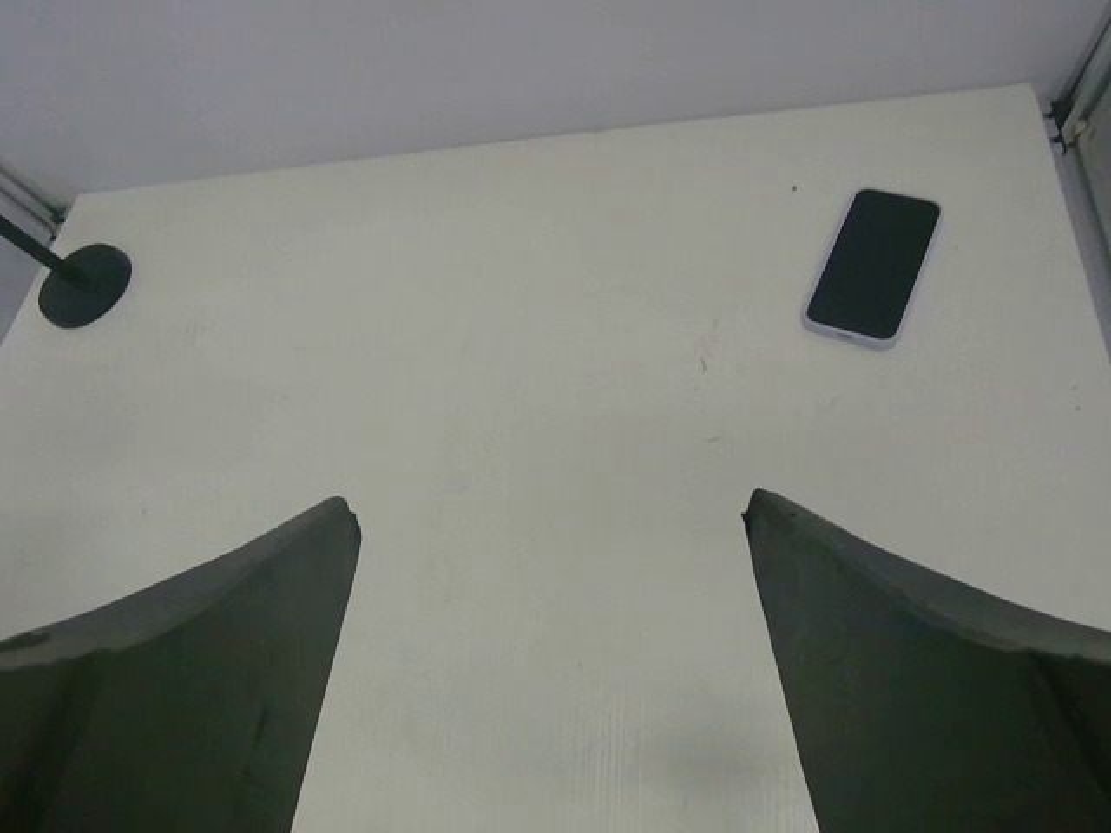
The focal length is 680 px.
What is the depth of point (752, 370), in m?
0.543
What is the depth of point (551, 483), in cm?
54.2
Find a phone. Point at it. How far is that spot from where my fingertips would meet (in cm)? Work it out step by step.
Where the fingertips would meet: pixel (551, 506), depth ≈ 14.9 cm
Phone: pixel (858, 302), depth ≈ 54.0 cm
Forward = object depth - fingertip depth = 54.0 - 14.9 = 39.1 cm
Right of the fingertips ≈ 24.2 cm
Down from the fingertips ≈ -11.6 cm
Straight-line distance = √(forward² + right² + down²) = √(39.1² + 24.2² + (-11.6)²) = 47.4 cm
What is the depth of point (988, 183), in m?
0.567
